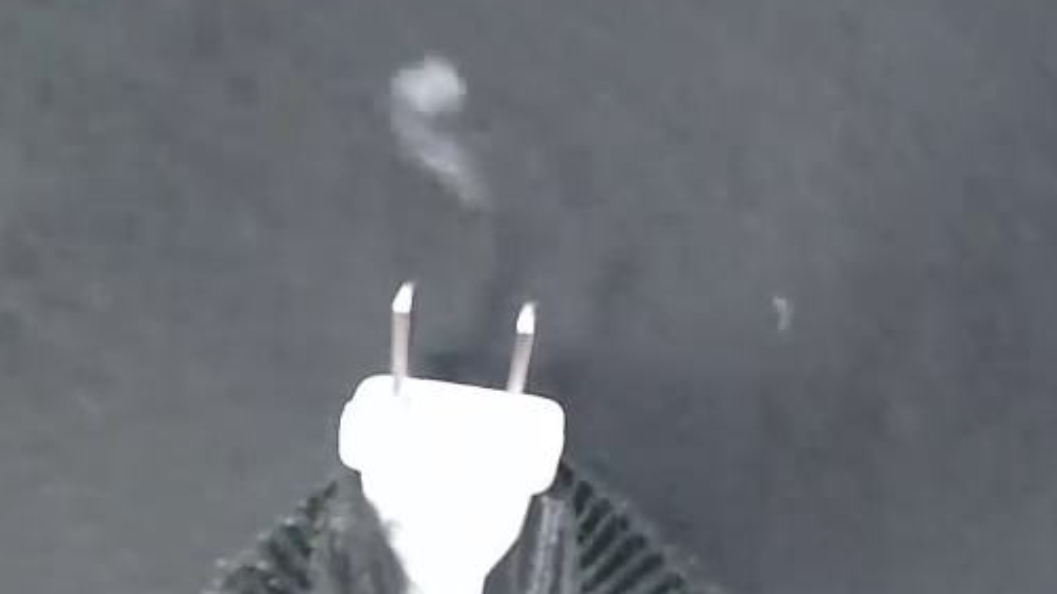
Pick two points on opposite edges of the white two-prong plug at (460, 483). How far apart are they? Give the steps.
Real size ≈ 2.3 cm
Edge pixels: (340, 430), (526, 513)
Apparent size = √((526 − 340)² + (513 − 430)²) = 204 px
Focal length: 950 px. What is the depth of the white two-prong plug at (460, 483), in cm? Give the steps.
Distance = focal length × real size / apparent size = 950 × 2.3 / 204 = 10.7 cm
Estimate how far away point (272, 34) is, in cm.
10.7
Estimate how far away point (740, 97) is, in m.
0.113
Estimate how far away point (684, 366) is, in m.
0.125
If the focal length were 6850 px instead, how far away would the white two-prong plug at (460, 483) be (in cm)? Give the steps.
Distance = focal length × real size / apparent size = 6850 × 2.3 / 204 = 77.2 cm
